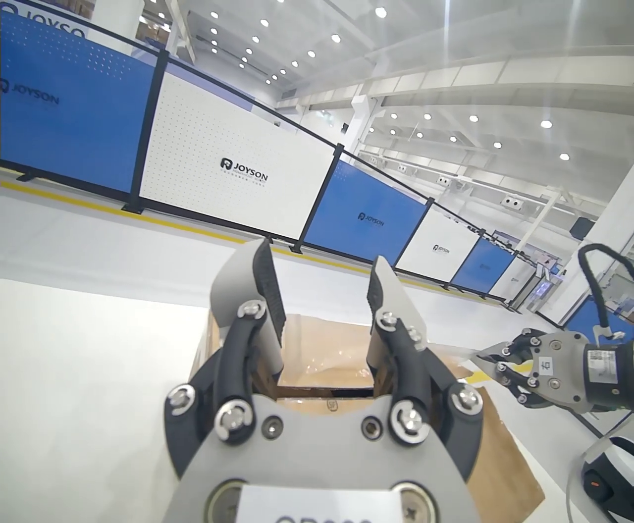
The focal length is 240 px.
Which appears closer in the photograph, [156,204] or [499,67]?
[156,204]

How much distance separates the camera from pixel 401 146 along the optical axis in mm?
7963

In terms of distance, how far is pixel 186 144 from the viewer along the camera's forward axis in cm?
175.5

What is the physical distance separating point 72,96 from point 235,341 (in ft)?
7.57

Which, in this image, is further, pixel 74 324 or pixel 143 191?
pixel 143 191

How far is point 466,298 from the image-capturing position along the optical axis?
13.238 feet

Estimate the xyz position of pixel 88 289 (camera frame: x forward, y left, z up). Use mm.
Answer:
(1066, 1117, -133)

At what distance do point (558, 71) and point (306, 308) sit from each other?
7.74 metres

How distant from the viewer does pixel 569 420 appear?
1870 mm

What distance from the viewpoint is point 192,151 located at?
1.79 m

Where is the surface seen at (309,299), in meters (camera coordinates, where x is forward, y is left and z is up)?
(1.881, 0.109, -0.300)

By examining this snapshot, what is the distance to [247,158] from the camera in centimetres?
196.1

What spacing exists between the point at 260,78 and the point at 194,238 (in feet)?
29.58

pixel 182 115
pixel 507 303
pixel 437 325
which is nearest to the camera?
pixel 182 115

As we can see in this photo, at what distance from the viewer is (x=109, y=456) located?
22.0cm

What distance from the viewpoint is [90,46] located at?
1.28 metres

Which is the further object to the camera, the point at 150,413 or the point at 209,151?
the point at 209,151

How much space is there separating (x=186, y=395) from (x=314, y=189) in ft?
7.76

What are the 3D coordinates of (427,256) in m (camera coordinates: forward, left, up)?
(3.403, -1.500, 0.075)

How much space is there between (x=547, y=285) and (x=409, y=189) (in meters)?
4.95

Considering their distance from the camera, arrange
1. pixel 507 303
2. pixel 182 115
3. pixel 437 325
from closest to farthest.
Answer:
1. pixel 182 115
2. pixel 437 325
3. pixel 507 303

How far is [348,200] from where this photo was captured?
252.6 cm

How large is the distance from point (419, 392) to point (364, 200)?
265.2 cm
